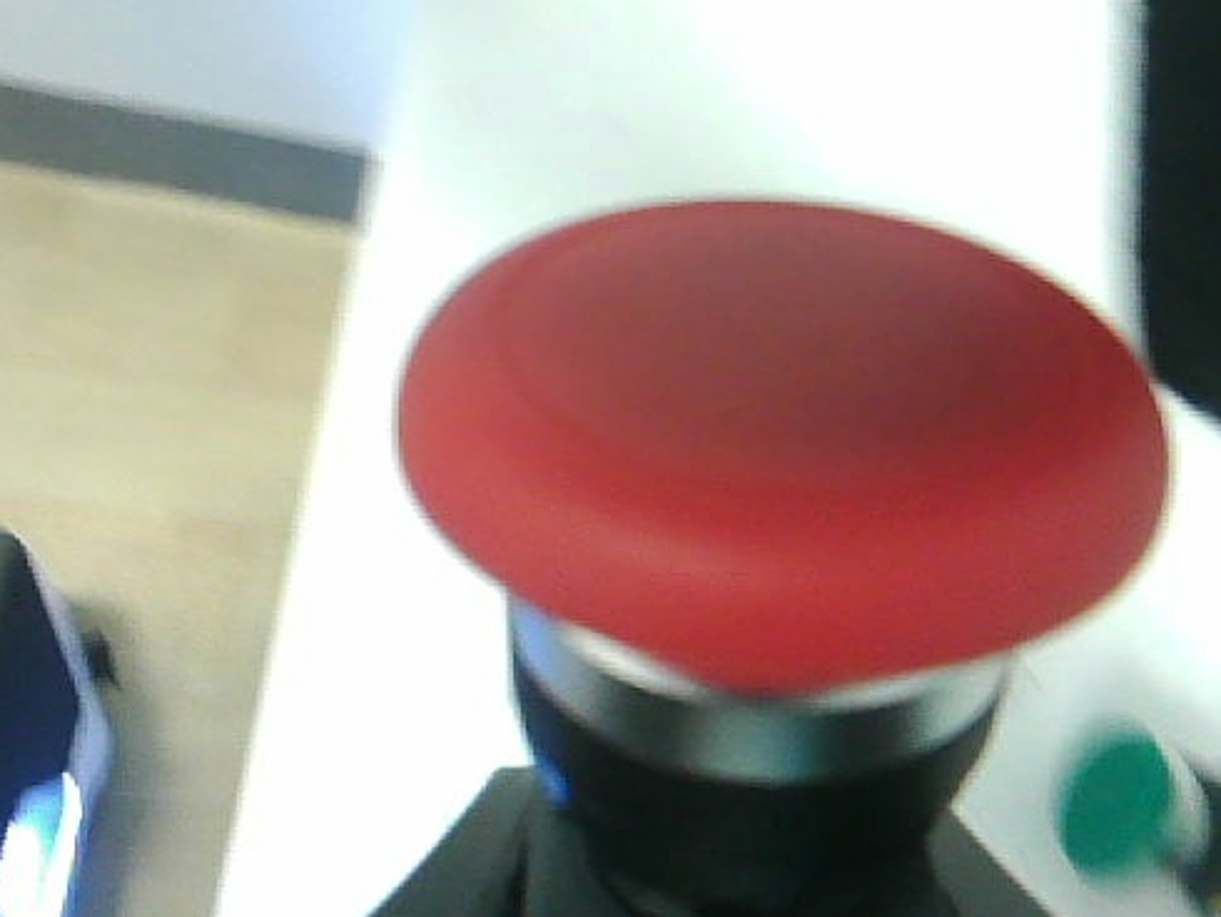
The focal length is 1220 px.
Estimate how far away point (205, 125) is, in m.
1.166
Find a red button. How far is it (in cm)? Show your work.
Position in the image: (791, 447)
Endpoints: (402, 447), (1164, 447)
Apparent size = 1164 − 402 = 762 px
True size ≈ 4.9 cm
Distance from the camera = focal length × true size ÷ apparent size = 1220 × 4.9 ÷ 762 = 7.8 cm
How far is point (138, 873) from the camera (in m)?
1.010
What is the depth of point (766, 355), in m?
0.079
